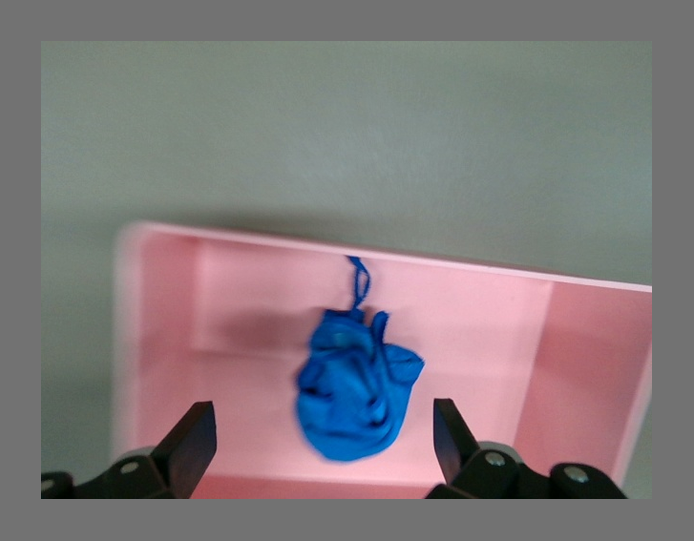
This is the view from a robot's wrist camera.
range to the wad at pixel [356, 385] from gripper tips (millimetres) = 105
